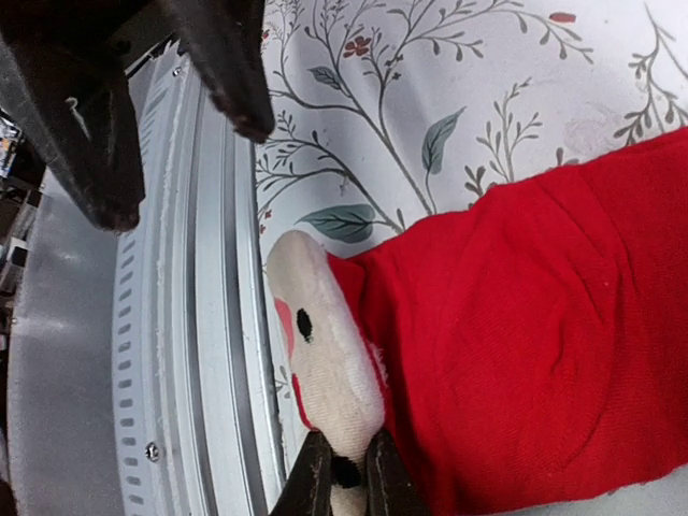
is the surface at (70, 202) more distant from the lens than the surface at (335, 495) yes
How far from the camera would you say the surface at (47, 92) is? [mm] 61 millimetres
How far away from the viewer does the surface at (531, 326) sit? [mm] 76 millimetres
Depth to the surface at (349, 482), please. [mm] 78 millimetres
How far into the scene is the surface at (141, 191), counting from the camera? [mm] 86 millimetres
